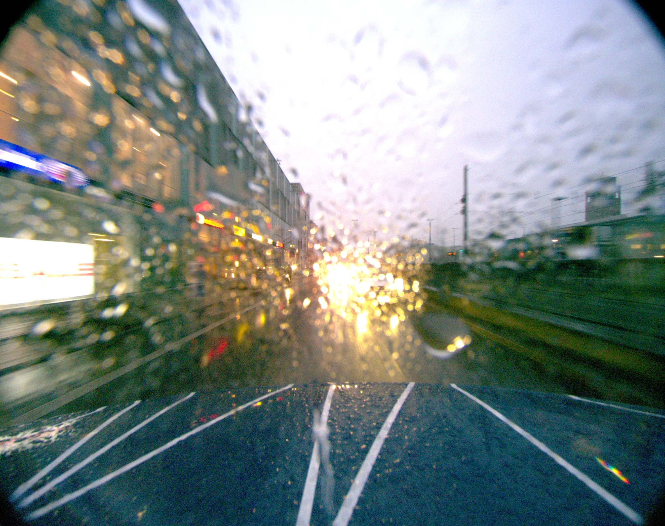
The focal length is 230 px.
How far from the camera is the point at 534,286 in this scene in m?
11.3

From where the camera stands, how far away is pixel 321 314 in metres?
7.71

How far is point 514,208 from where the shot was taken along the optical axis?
1475cm

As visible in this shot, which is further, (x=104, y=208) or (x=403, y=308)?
(x=403, y=308)

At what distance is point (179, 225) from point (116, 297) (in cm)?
557

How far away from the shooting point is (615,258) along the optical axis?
986cm

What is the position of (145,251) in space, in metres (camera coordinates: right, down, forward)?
(-57.94, -4.34, 71.71)

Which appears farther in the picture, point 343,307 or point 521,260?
point 521,260

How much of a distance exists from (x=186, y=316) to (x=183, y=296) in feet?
17.8

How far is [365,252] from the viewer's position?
9.98 m

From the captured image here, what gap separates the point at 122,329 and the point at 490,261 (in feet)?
70.6

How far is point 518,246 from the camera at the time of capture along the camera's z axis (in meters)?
15.6

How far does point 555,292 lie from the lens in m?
10.1

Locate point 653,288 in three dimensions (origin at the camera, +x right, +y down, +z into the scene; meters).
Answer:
(11.98, 0.86, 8.76)

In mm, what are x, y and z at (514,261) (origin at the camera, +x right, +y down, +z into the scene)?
(12265, -286, 15866)

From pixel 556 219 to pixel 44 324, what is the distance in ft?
67.2

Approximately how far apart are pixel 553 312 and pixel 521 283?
452 centimetres

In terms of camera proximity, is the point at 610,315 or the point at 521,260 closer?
the point at 610,315

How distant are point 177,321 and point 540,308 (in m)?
14.7

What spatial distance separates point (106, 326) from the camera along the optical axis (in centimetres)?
585

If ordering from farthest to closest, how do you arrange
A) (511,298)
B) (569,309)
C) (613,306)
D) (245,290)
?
(245,290) → (511,298) → (569,309) → (613,306)

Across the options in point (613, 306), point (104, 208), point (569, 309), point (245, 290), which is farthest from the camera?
point (245, 290)

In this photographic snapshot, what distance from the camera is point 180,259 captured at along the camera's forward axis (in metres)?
14.4
